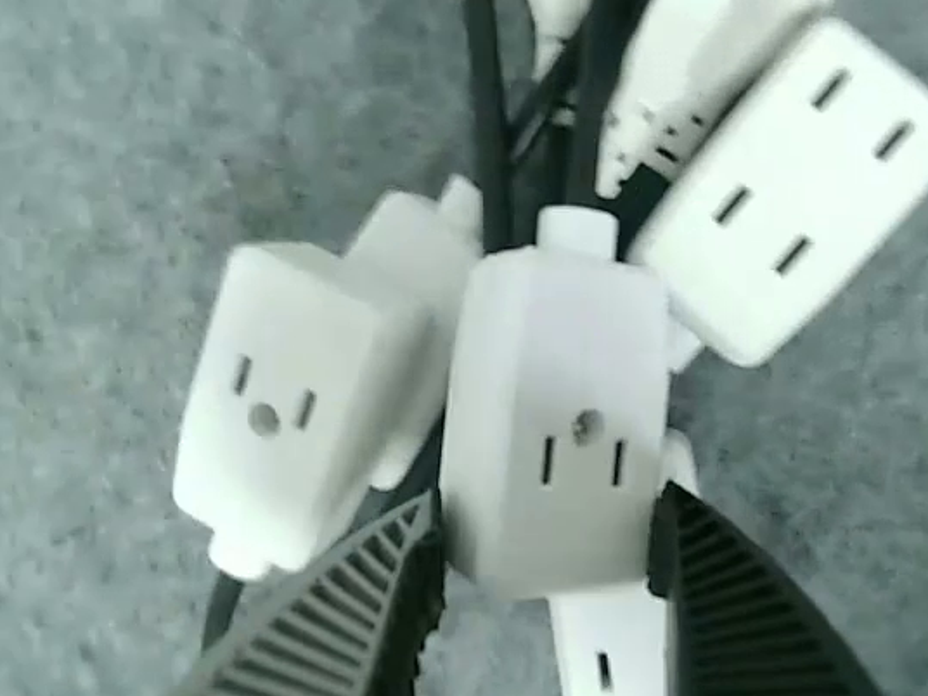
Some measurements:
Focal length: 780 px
Tell me the distance from the camera to the white outlet block at (838, 142). Use inches. Answer: 4.8 inches
Say the depth of the white two-prong plug at (319, 390). Use inches. Answer: 5.3 inches
Give your best guess for how wide the white outlet block at (838, 142) is. Use inches. Answer: 1.2 inches
